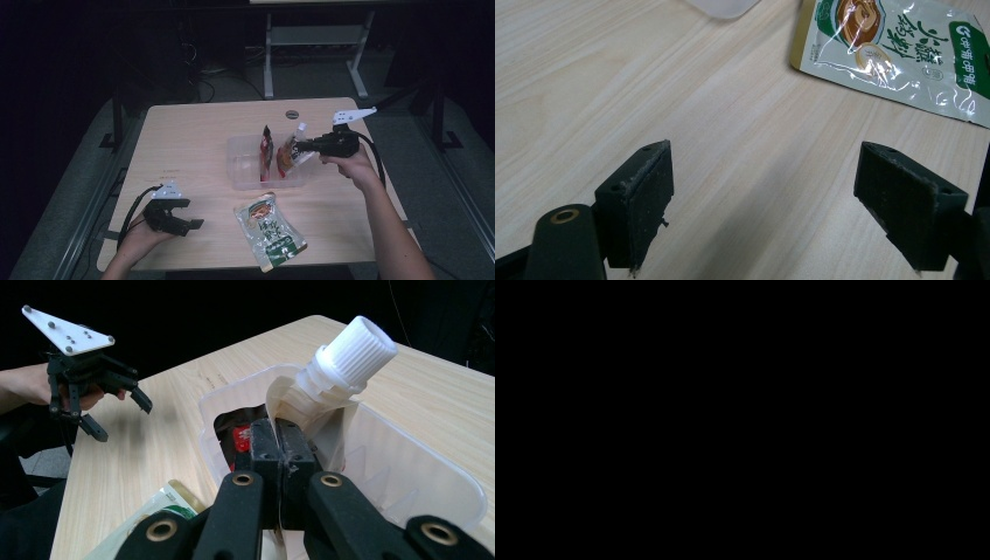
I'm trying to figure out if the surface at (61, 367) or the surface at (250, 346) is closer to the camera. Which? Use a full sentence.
Measured from the camera, the closer of the surface at (61, 367) and the surface at (250, 346) is the surface at (61, 367).
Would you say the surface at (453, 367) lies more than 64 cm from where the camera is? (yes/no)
no
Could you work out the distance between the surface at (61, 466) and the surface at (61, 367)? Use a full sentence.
Measured in 3D, the distance from the surface at (61, 466) to the surface at (61, 367) is 131.9 cm.
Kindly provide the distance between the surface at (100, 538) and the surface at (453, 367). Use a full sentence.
The distance separating the surface at (100, 538) and the surface at (453, 367) is roughly 53.9 cm.
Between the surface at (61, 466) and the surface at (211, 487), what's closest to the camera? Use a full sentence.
The surface at (61, 466) and the surface at (211, 487) differ in depth, and the closer of them is the surface at (211, 487).
